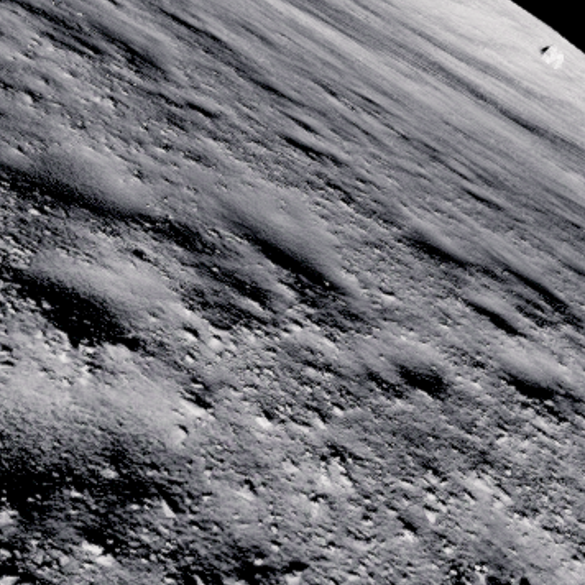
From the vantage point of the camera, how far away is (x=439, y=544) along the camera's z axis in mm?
2504

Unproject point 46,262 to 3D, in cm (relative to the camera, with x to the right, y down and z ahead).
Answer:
(-130, -15, 285)

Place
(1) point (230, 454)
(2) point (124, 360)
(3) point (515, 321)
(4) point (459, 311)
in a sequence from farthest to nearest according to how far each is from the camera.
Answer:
(3) point (515, 321), (4) point (459, 311), (2) point (124, 360), (1) point (230, 454)

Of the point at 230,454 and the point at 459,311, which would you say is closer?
the point at 230,454

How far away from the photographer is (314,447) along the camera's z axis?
2.65 m

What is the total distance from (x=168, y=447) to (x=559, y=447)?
9.96ft

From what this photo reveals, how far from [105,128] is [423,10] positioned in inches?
3043

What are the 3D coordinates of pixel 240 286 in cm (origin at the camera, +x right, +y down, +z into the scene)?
(-34, -2, 358)

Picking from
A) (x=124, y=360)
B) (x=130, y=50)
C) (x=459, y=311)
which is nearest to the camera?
(x=124, y=360)

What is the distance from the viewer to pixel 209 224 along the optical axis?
161 inches

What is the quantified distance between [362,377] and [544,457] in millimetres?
1493

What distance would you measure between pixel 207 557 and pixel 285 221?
3.34 meters

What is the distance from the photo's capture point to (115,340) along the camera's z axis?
2613 millimetres

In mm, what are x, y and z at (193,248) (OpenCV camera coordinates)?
(-680, -281, 3685)

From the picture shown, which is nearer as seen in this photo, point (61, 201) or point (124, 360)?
point (124, 360)

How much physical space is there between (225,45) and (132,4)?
162cm

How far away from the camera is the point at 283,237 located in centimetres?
452

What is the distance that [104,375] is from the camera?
94.5 inches

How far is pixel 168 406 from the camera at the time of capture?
242 cm

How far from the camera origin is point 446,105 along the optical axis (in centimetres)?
1887

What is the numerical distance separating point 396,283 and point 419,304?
0.99 ft

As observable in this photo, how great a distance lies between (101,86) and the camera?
5322mm

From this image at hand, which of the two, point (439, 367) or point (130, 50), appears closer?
point (439, 367)
